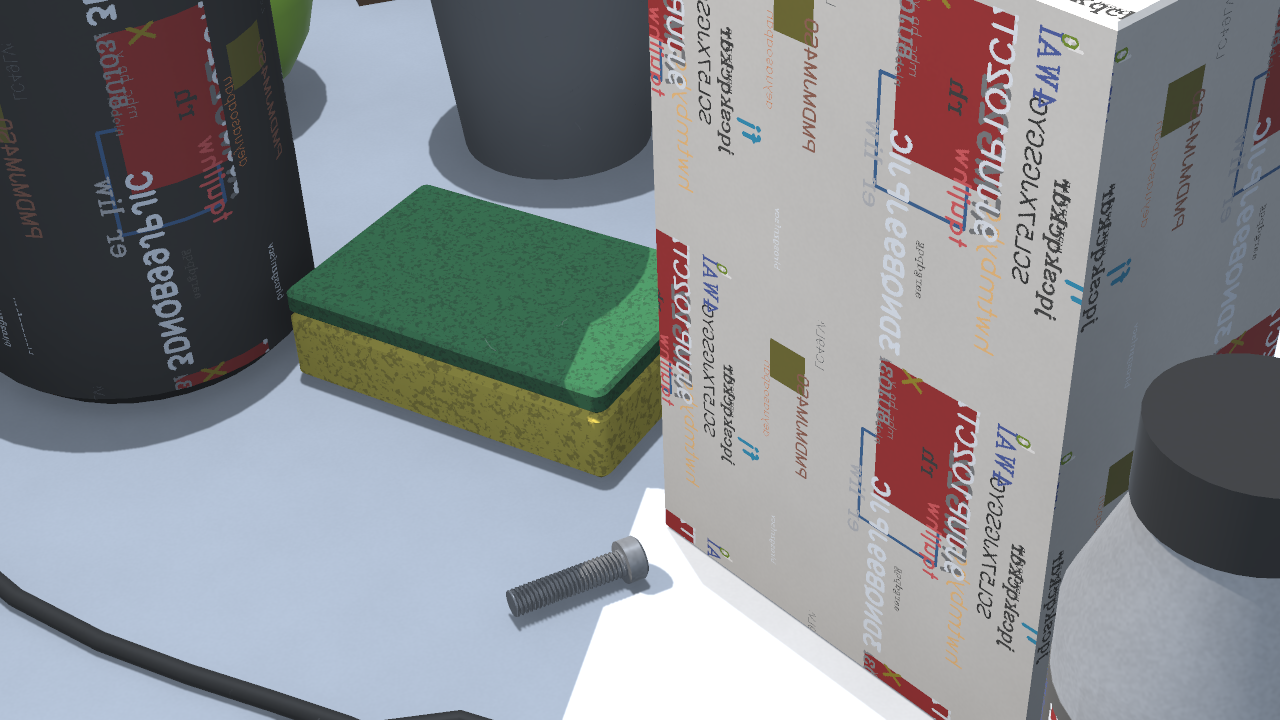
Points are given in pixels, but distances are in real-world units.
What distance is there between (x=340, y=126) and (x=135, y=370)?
143mm

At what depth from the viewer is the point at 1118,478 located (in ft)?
0.99

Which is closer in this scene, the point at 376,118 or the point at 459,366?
the point at 459,366

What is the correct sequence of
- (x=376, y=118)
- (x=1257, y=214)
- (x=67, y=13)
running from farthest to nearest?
(x=376, y=118) → (x=67, y=13) → (x=1257, y=214)

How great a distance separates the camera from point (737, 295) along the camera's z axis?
1.089ft

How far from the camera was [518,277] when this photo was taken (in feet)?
1.39

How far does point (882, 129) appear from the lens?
0.28 metres

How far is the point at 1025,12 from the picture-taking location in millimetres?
251

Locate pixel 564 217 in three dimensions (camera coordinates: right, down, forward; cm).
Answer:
(-2.1, -3.9, 49.2)

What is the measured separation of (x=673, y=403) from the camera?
0.36 meters

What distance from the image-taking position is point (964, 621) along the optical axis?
1.051 ft

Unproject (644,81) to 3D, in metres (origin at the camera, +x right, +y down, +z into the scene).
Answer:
(0.001, -0.078, 0.504)

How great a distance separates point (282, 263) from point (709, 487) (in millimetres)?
129

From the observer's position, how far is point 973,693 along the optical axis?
327 mm

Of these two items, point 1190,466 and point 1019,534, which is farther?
point 1019,534

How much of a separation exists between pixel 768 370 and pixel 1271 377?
0.11 meters

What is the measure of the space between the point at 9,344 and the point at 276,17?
13.7 cm
